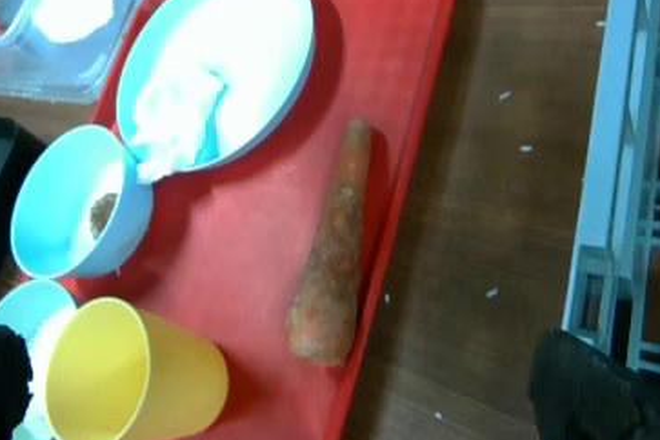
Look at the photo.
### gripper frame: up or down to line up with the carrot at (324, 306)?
down

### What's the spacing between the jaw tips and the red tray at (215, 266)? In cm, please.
30.4

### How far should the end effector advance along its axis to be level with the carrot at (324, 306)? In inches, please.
6.7

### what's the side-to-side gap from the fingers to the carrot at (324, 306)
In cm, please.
right by 2.4

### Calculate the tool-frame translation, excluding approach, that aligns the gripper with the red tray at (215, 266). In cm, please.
left by 4.2 and down by 16.8

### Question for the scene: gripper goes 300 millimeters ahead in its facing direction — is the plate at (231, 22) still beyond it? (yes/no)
yes

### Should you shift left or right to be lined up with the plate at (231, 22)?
left

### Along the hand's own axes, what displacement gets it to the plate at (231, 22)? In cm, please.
left by 3.9, down by 4.1 and forward by 40.4

